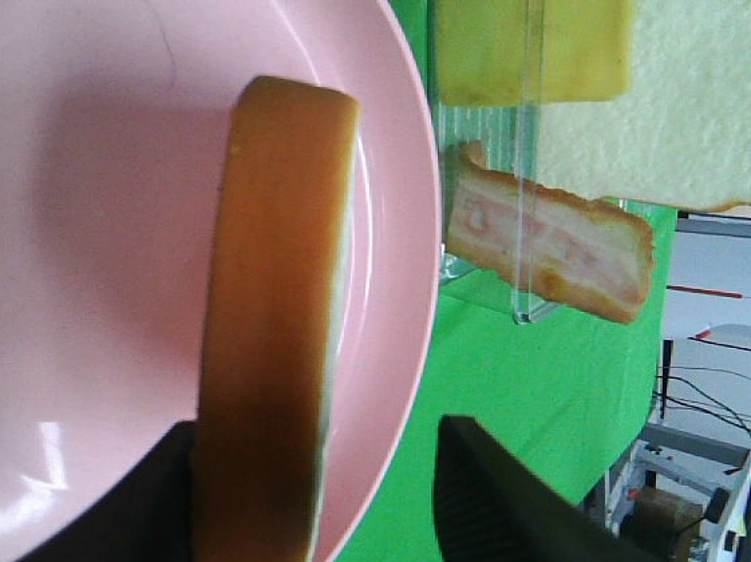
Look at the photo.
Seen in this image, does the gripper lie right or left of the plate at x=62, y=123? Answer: Right.
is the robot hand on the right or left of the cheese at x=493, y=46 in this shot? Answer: Left.
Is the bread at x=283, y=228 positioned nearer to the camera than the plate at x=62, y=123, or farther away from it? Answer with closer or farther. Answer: Closer.
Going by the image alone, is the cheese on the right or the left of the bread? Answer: Right.
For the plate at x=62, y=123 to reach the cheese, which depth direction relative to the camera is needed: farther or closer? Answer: Farther.
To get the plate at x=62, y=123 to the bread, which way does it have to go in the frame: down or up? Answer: Down.
